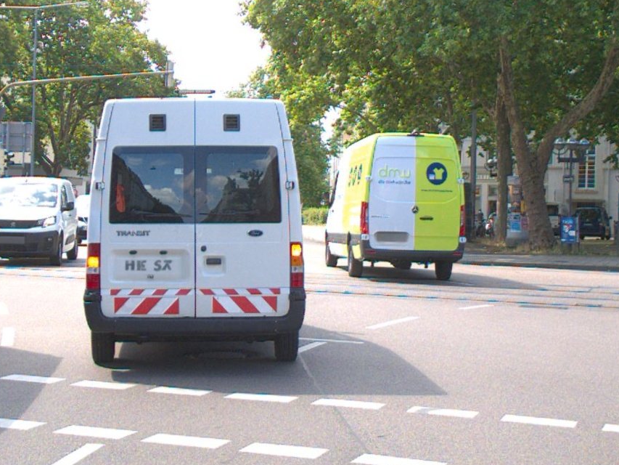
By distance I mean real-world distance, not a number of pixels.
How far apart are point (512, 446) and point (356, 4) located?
1238 inches

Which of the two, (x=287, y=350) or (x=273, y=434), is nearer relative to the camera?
(x=273, y=434)

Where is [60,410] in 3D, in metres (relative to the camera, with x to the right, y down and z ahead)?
(-1.80, 1.23, 8.43)

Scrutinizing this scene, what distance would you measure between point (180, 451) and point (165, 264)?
9.93 feet

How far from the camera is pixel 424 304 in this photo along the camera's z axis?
16833 mm

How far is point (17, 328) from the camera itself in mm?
13234

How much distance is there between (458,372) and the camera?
34.2ft

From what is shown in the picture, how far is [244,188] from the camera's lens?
41.3 feet

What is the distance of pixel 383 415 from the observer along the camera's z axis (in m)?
8.20

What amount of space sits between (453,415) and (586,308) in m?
8.70

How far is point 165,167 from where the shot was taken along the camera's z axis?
40.7ft

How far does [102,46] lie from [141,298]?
69.7 metres

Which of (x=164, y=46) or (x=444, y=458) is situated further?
(x=164, y=46)

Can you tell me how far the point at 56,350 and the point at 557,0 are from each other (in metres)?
28.5

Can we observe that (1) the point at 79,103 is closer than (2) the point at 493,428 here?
No

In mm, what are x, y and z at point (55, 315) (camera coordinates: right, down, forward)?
(-3162, 990, 14479)

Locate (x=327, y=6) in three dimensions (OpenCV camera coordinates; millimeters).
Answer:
(603, -7348, 39834)

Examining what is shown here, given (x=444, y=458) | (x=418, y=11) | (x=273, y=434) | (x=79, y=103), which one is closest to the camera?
(x=444, y=458)

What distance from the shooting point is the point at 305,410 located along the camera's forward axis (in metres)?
8.37

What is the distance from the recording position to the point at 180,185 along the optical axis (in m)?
12.3

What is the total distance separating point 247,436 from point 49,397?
2131mm

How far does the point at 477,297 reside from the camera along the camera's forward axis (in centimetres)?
1814

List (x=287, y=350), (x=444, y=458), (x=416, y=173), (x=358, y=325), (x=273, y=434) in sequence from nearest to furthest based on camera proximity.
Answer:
(x=444, y=458), (x=273, y=434), (x=287, y=350), (x=358, y=325), (x=416, y=173)
